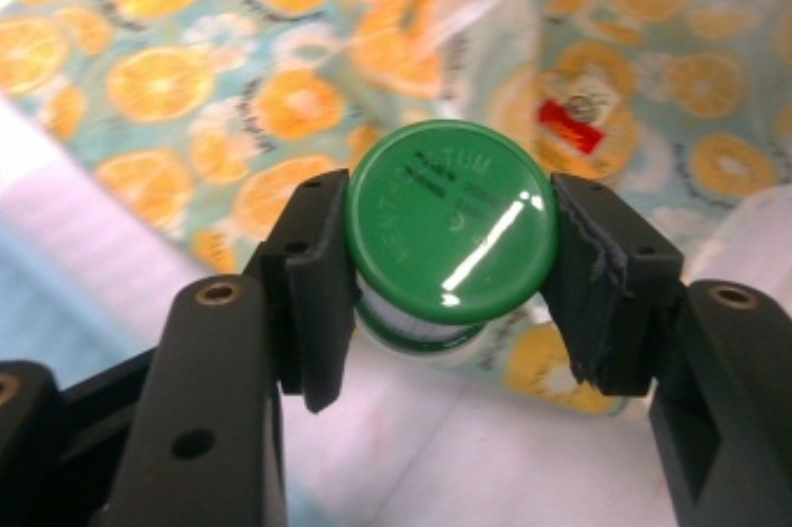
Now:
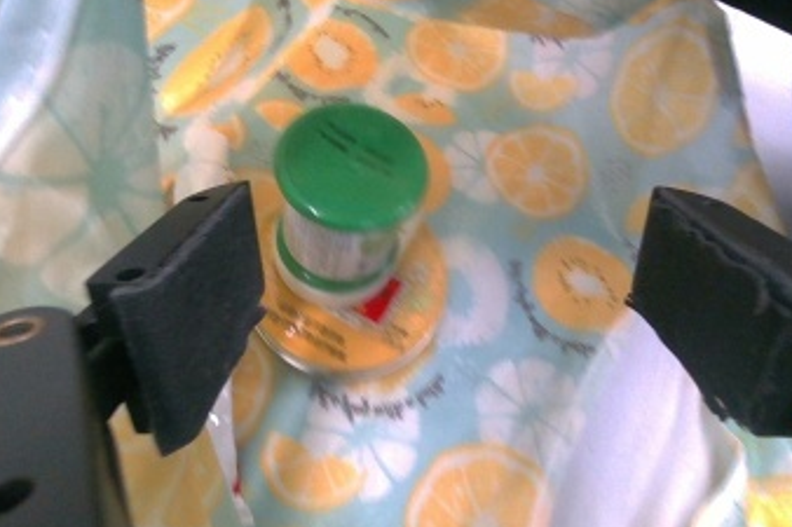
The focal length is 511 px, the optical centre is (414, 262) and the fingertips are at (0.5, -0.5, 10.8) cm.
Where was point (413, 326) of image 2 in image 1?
[611, 161]
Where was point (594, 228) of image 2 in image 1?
[745, 131]
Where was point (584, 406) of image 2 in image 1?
[722, 242]
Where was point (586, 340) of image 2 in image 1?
[729, 201]
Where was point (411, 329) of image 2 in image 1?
[609, 162]
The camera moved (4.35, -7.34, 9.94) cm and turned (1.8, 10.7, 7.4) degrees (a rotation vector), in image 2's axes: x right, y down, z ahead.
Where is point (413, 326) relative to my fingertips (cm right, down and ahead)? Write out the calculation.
In image 1: (611, 161)
Lens distortion: small
With the camera's turn undone = (611, 161) rotated by (-1.8, -10.7, -7.4) degrees = (494, 165)
Parallax in y = 165 - 326 = -161 px
Pixels from centre = 165 - 262 = -97 px
Depth = (focal length * move down - pixels from centre * move ahead) / parallax = (511 * (-7.34) - (-97) * 9.94) / (-161) = (-3750.74 - (-964.18)) / (-161) = -2786.56 / (-161) = 17.3 cm
Right of the camera = (x - centre x) * depth / focal length = (413 - 414) * 17.3 / 511 = 0.0 cm
Down from the camera = (y - centre y) * depth / focal length = (326 - 262) * 17.3 / 511 = 2.2 cm
From the fingertips = (right, down, depth) - fingertips = (0.0, 2.2, 17.3) - (0.5, -0.5, 10.8) = (-0.5, 2.7, 6.5) cm
Between the fingers? no
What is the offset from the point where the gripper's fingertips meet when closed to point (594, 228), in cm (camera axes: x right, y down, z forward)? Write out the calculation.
In image 1: (745, 131)
Lens distortion: small
With the camera's turn undone = (745, 131) rotated by (-1.8, -10.7, -7.4) degrees = (605, 127)
Parallax in y = 127 - 228 = -101 px
Pixels from centre = 127 - 262 = -135 px
Depth = (focal length * move down - pixels from centre * move ahead) / parallax = (511 * (-7.34) - (-135) * 9.94) / (-101) = (-3750.74 - (-1341.9)) / (-101) = -2408.84 / (-101) = 23.8 cm
Right of the camera = (x - centre x) * depth / focal length = (594 - 414) * 23.8 / 511 = 8.4 cm
Down from the camera = (y - centre y) * depth / focal length = (228 - 262) * 23.8 / 511 = -1.6 cm
From the fingertips = (right, down, depth) - fingertips = (8.4, -1.6, 23.8) - (0.5, -0.5, 10.8) = (7.9, -1.1, 13.0) cm
Between the fingers? no
